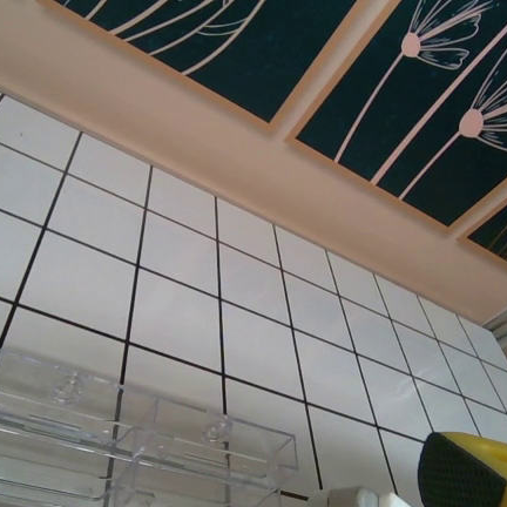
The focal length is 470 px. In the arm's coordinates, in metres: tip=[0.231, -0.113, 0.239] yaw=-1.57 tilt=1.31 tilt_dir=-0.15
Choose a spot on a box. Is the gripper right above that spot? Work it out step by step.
Box: pixel (133, 458)
Where the gripper would land: below the picture
Error right in the picture ≈ 0.083 m
Error up in the picture ≈ 0.114 m
Picture right, in the arm's axes = (cos(yaw), sin(yaw)) = (cos(-1.57), sin(-1.57)) = (0.001, -1.000)
Picture up, in the arm's axes = (-sin(yaw), cos(yaw)) = (1.000, 0.001)
Move = error right × picture right + error up × picture up = 0.083 × (0.001, -1.000) + 0.114 × (1.000, 0.001) = (0.114, -0.083) m
Goal = tip + move = (0.231, -0.113) + (0.114, -0.083) = (0.345, -0.196) m
Length of the move = √(0.114² + (-0.083)²) = 0.141 m
Lined up (within 0.02 m)? 0.141 ≥ 0.02, so no
